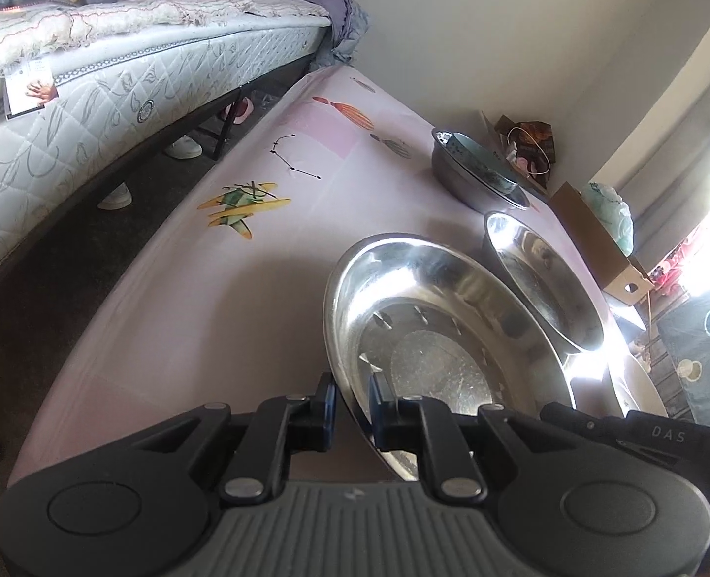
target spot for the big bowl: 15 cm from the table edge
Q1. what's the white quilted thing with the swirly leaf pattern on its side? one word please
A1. mattress

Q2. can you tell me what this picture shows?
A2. a black gripper is in front of some shiny metal bowls on a pink patterned table, with a bed off to the left and cardboard boxes at the back right.

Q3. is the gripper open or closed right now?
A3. it's partly open, with a gap between the two jaws.

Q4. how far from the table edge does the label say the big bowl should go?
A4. 15 cm

Q5. Let me know the depth of the large steel plate near <443, 333>. In inches, please. Just the number.
A5. 8.7

